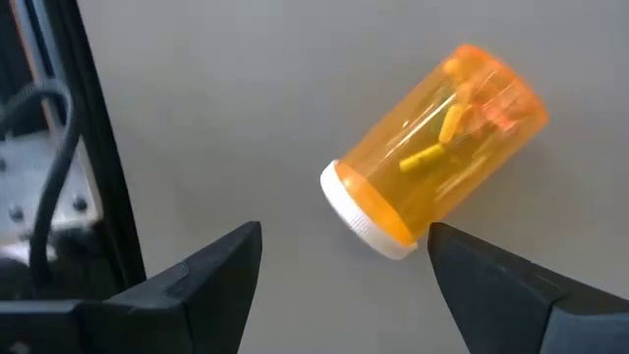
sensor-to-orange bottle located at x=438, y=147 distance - 10.7 cm
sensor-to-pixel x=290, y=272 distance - 16.9 cm
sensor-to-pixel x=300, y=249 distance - 16.5 cm
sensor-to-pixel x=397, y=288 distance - 15.5 cm
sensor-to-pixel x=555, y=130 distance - 12.3 cm
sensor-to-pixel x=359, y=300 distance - 16.2 cm
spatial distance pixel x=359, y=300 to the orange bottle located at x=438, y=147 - 9.3 cm
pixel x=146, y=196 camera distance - 18.4 cm
